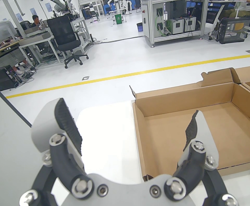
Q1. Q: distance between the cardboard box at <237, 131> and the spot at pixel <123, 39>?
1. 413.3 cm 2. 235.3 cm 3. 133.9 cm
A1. 1

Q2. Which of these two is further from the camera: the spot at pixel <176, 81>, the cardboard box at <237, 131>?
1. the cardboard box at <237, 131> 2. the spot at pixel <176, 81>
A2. 2

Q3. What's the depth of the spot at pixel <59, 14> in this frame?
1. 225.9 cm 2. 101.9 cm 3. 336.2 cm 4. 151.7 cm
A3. 3

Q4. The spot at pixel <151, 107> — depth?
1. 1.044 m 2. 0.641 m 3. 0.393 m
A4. 3

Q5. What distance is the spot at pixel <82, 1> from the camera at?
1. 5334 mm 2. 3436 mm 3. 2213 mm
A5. 1

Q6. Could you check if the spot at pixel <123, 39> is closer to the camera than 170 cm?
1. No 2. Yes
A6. 1

